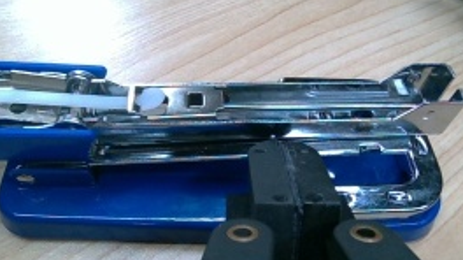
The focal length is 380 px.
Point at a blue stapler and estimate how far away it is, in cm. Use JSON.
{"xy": [125, 155], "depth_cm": 10.3}
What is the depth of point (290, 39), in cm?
17.3
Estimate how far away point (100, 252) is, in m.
0.110
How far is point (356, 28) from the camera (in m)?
0.182
